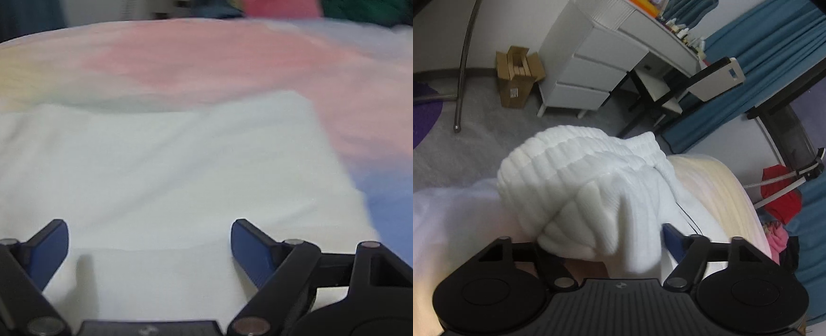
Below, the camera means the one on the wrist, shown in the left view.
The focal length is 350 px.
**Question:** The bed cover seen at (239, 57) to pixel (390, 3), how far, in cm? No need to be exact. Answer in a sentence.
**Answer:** The vector from the bed cover seen at (239, 57) to pixel (390, 3) has a length of 93 cm.

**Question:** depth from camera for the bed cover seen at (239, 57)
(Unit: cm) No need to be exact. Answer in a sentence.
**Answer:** The bed cover seen at (239, 57) lies at roughly 47 cm from the camera.

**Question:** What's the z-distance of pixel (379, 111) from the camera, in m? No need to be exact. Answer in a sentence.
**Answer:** Relative to the camera, pixel (379, 111) sits at a depth of 0.36 m.

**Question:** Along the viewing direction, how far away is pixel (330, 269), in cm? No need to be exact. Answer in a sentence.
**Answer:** The estimated depth of pixel (330, 269) from the camera is 9 cm.

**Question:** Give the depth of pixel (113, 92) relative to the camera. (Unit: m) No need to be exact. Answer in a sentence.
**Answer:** Pixel (113, 92) sits 0.42 m from the camera.

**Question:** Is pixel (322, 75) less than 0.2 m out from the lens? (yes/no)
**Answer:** No

